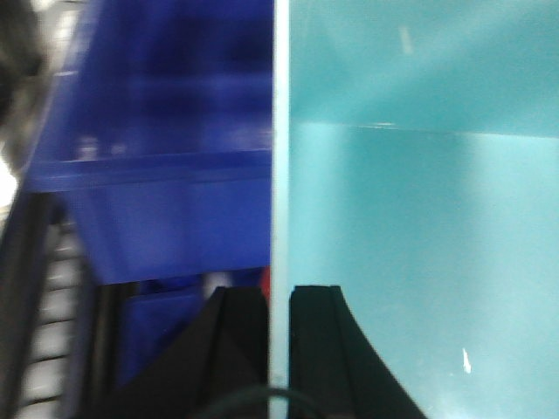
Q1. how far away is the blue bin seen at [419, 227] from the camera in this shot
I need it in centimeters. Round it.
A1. 22 cm.

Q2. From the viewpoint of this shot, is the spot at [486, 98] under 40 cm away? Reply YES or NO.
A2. YES.

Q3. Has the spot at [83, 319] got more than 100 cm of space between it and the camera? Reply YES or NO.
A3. NO.

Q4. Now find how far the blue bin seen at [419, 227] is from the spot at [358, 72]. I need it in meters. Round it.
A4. 0.09 m.

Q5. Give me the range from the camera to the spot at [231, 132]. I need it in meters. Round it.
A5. 0.59 m.

